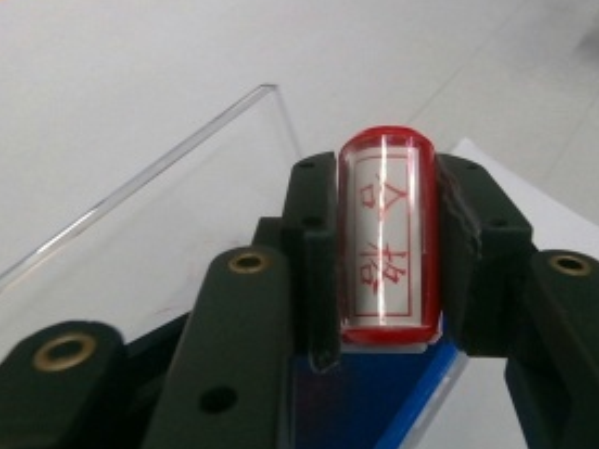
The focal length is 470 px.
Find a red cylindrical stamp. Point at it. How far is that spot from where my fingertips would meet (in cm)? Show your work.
Where the fingertips would meet: pixel (372, 218), depth ≈ 10.8 cm
Red cylindrical stamp: pixel (387, 200), depth ≈ 10.2 cm
Forward = object depth − fingertip depth = 10.2 − 10.8 = -0.6 cm
Right of the fingertips ≈ 0.3 cm
Down from the fingertips ≈ -0.4 cm
Straight-line distance = √(forward² + right² + down²) = √((-0.6)² + 0.3² + (-0.4)²) = 0.8 cm
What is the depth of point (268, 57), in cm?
33.2
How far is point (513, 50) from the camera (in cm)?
36.2
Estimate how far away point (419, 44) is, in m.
0.355
